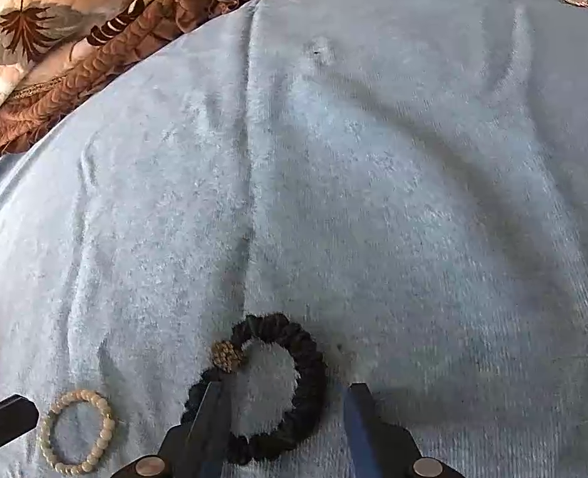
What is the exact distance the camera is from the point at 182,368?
157 millimetres

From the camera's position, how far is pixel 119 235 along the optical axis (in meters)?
0.230

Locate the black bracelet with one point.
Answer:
(256,394)

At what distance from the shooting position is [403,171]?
159 millimetres

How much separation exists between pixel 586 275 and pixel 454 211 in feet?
0.184

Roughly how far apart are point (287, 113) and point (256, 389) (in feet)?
0.500

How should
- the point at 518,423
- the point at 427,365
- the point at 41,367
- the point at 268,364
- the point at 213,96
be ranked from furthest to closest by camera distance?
the point at 213,96
the point at 41,367
the point at 268,364
the point at 427,365
the point at 518,423

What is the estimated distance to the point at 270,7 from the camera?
325mm

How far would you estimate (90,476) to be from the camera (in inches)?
5.74

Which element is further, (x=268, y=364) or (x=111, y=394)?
(x=111, y=394)

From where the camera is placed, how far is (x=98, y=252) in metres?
0.234

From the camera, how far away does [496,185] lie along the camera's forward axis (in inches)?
5.34

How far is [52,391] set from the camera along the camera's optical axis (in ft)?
0.620

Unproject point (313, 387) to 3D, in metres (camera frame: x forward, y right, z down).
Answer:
(0.125, 0.007, 0.051)

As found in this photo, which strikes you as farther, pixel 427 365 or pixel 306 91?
pixel 306 91

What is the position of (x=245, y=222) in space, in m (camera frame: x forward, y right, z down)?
(0.185, -0.023, -0.008)

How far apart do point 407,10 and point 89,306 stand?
0.938ft

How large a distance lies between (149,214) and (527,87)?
222 mm
